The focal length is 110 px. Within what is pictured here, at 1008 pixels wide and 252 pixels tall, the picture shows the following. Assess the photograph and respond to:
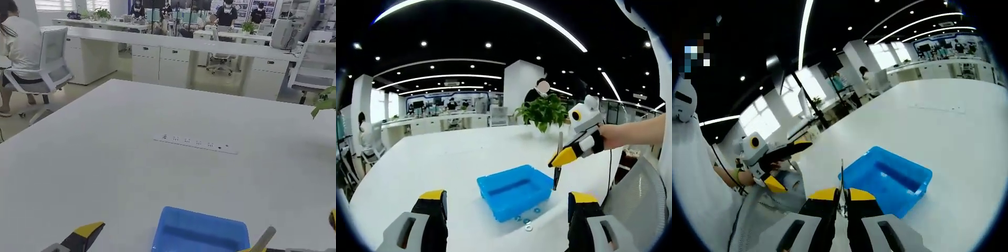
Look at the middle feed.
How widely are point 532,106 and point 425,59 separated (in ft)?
12.453

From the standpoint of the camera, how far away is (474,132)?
99.4 cm

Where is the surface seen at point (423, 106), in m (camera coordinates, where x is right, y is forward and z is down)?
(-3.666, 4.229, -1.010)

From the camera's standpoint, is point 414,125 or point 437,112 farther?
point 437,112

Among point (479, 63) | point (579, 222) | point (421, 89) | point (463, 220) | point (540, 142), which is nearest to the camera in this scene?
point (579, 222)

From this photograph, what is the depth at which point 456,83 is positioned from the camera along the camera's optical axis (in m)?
4.746

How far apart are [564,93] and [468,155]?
5.112 meters

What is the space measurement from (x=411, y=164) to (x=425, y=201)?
48.2cm

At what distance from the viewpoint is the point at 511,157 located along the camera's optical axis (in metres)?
0.509

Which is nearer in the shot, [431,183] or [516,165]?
[431,183]

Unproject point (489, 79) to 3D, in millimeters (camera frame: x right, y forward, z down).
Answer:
(-680, 5035, -2199)

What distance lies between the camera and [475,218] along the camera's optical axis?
0.596ft

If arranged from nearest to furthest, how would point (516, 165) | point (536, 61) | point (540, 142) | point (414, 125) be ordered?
point (516, 165)
point (540, 142)
point (414, 125)
point (536, 61)

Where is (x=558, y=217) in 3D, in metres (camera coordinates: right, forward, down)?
(0.122, 0.172, 0.202)

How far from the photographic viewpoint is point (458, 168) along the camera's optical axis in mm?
391

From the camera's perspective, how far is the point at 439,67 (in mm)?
3480

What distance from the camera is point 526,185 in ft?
0.979

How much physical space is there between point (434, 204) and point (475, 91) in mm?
5448

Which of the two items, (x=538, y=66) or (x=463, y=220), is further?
(x=538, y=66)

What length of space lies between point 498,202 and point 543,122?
613 mm

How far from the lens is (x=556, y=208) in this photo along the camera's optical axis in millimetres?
203

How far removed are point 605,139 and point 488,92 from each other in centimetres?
539.6

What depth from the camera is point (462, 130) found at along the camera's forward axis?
1.085m
